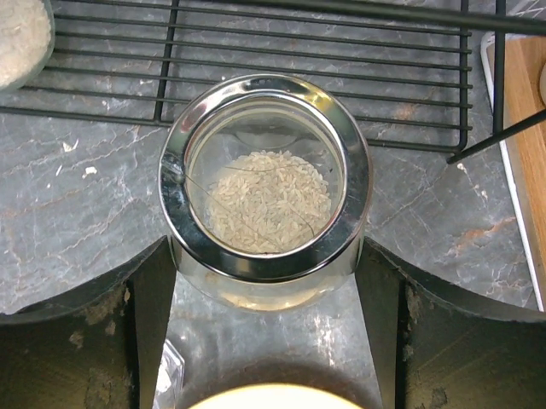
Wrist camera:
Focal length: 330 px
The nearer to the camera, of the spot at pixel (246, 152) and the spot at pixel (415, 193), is the spot at pixel (246, 152).
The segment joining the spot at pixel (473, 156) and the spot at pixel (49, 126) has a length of 311 millimetres.
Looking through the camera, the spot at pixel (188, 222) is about 102 millimetres away.
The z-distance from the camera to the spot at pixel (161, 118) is 241 millimetres.
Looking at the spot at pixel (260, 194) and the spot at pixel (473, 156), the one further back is the spot at pixel (473, 156).
